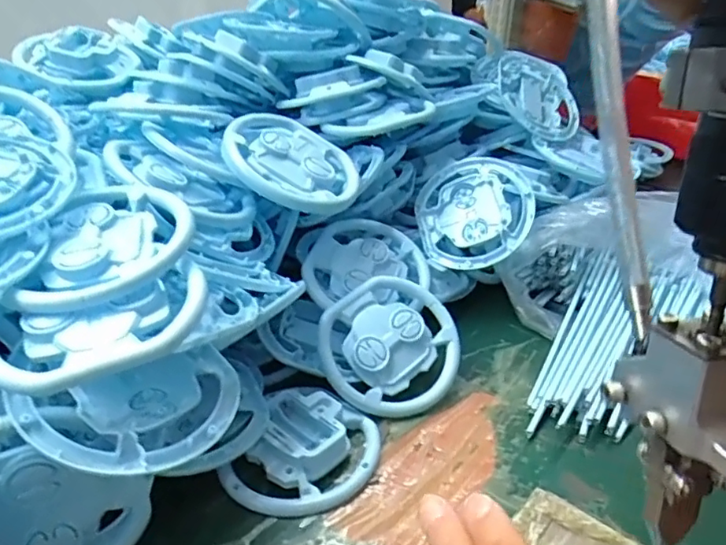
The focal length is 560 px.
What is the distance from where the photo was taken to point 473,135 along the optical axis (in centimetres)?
61.7

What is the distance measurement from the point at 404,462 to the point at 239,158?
231 mm

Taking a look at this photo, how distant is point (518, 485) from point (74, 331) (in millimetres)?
264

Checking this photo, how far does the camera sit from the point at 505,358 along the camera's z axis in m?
0.453

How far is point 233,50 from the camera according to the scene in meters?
0.476

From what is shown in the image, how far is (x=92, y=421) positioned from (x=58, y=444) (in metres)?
0.015

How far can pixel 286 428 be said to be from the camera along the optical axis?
14.68 inches

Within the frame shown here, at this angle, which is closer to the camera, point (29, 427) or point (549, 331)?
point (29, 427)

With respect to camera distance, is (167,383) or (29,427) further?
(167,383)

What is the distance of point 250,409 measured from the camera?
0.365 meters

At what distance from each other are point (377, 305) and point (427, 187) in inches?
5.63

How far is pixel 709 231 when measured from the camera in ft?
0.428

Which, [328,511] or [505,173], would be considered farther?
[505,173]

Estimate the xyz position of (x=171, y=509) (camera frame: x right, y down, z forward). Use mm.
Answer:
(-111, 137, 326)

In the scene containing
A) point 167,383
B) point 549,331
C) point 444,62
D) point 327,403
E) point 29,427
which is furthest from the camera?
point 444,62

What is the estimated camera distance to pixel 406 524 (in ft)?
1.056

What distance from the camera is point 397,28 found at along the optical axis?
0.563m

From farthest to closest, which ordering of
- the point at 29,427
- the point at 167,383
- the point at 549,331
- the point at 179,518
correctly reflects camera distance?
the point at 549,331 > the point at 179,518 > the point at 167,383 > the point at 29,427

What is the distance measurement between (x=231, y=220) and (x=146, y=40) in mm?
266

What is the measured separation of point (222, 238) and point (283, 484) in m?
0.163

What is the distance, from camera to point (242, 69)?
482 millimetres

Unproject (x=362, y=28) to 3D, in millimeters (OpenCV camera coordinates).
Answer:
(0, -224, 517)

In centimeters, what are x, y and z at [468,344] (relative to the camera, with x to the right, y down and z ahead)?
(8.7, 6.0, 46.5)
